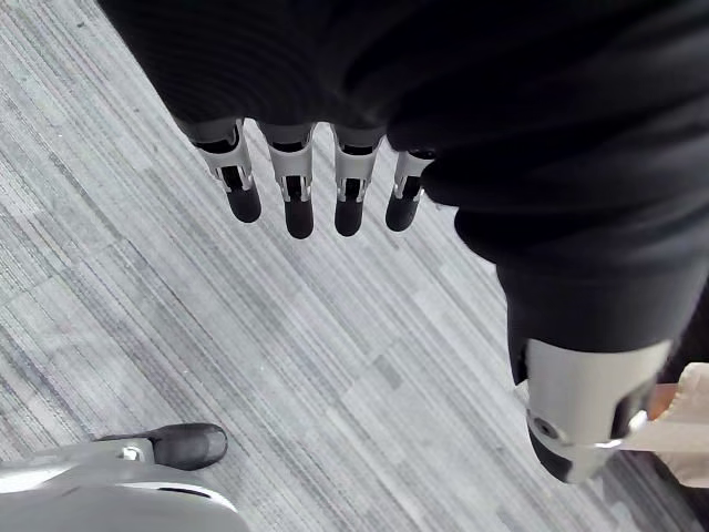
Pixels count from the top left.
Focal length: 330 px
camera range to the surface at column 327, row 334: 60.0 centimeters
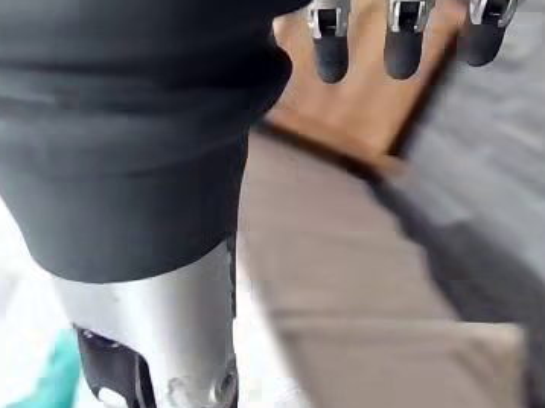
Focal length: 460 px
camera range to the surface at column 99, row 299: 7.2 centimeters
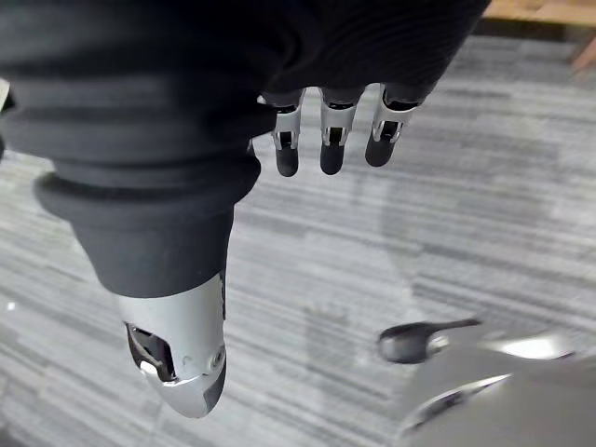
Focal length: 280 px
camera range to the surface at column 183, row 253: 5.9 centimeters
